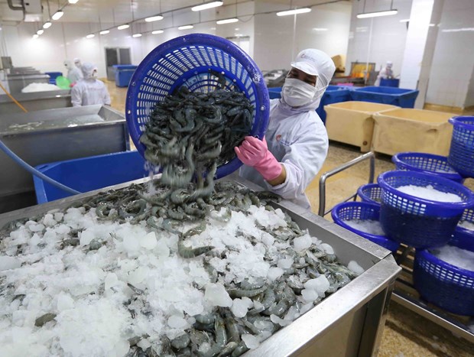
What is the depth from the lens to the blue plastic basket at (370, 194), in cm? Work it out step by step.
Opposite edges: (356, 194), (380, 194)
Physical size across the view ≈ 23.9 cm
Apparent size = 380 - 356 = 24 px
Focal length ≈ 320 px
Distance from the camera = focal length · physical size / apparent size = 320 · 23.9 / 24 = 318.7 cm
